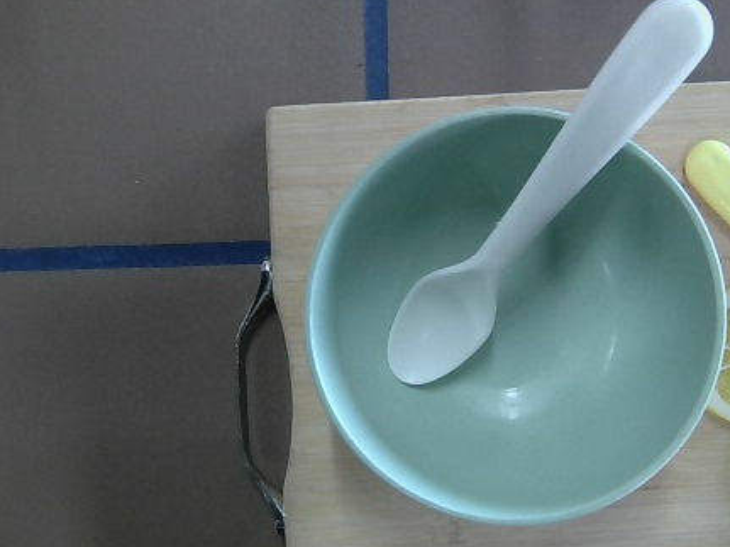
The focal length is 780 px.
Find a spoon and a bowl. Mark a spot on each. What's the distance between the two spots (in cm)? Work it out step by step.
Spoon: at (444, 320), depth ≈ 29.0 cm
Bowl: at (583, 395), depth ≈ 29.0 cm
Difference in the image plane ≈ 5.8 cm
Depth difference = 29.0 - 29.0 = 0.0 cm
Distance = √(difference in the image plane² + depth difference²) = √(5.8² + 0.0²) = 5.8 cm
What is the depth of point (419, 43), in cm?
33.9
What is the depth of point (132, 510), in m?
0.343
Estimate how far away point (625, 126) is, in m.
0.240
